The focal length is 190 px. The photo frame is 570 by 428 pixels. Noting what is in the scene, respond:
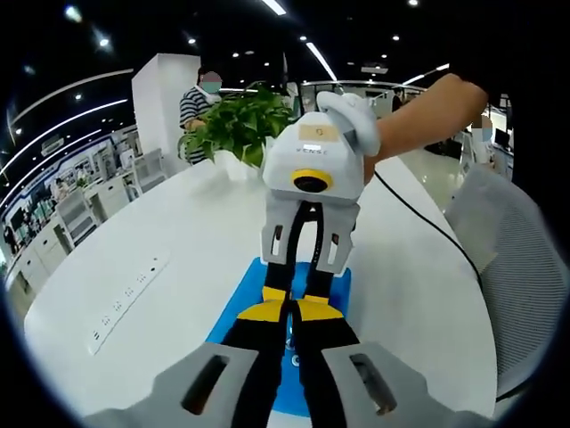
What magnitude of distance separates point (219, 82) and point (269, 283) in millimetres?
1633

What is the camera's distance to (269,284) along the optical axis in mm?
154

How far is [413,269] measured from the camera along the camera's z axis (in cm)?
24.1

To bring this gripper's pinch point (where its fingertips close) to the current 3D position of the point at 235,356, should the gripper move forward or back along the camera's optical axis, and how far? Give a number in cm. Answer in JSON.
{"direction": "back", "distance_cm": 6.6}

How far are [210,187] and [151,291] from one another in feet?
1.53

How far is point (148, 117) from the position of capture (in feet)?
6.95

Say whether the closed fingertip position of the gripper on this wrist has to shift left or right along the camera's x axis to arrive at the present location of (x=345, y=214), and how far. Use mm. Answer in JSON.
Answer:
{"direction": "right", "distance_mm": 45}

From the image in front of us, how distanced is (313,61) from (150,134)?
13.550ft

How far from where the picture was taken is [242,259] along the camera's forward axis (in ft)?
1.02

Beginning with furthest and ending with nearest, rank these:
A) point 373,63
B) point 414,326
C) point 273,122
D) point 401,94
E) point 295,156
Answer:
point 401,94, point 373,63, point 273,122, point 414,326, point 295,156

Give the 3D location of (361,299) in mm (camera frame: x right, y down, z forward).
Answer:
(96, 111, 219)

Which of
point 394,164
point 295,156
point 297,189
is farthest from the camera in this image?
point 394,164

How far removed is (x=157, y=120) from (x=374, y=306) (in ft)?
10.84

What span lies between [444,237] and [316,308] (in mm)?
355

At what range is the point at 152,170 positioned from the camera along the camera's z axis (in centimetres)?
196.8

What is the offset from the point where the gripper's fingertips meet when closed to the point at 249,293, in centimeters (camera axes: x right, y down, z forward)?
(-5.1, 3.6, 9.4)

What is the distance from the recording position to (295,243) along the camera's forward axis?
172 mm

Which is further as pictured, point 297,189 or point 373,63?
point 373,63

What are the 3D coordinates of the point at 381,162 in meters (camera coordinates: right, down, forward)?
(0.396, -0.224, 0.716)

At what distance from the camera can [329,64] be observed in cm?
375.3

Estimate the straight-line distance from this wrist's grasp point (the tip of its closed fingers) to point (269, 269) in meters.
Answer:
0.05

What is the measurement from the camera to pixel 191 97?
106.4 cm

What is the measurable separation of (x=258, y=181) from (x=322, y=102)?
1.744 feet

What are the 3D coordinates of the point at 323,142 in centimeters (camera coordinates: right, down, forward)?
(2.1, -4.4, 10.6)

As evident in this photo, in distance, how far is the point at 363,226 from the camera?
35.5cm

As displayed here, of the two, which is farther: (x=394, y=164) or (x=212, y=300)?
(x=394, y=164)

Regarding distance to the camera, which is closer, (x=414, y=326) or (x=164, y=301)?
(x=414, y=326)
